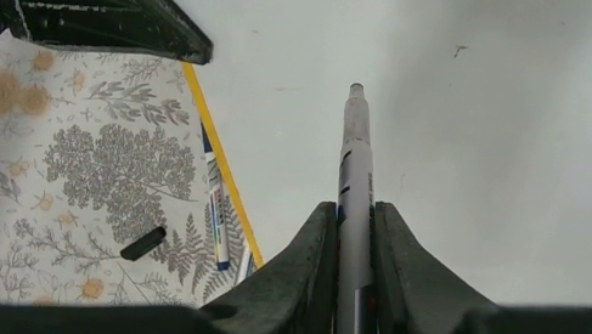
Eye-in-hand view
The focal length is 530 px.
Does the gap between the lens and the spot at pixel (519,194) exceed 400 mm? Reply YES or NO.
=> NO.
Does the gap between the lens and the slim grey marker seen at (355,151) exceed 200 mm? Reply YES or NO.
=> NO.
Does the gap between the lens and the spot at pixel (396,218) exceed 200 mm? Reply YES or NO.
=> NO.
Does the gap between the lens and the spot at pixel (120,39) exceed 200 mm? Reply YES or NO.
=> YES.
Does the gap between the lens and the spot at pixel (280,315) exceed 100 mm? Reply YES or NO.
=> NO.
Does the gap between the lens and the spot at pixel (202,235) exceed 300 mm? Reply YES or NO.
=> YES.
camera to the spot at pixel (45,151) distance pls
Give it in millimeters. Use a full sentence.
=> From the lens, the spot at pixel (45,151) is about 521 mm away.
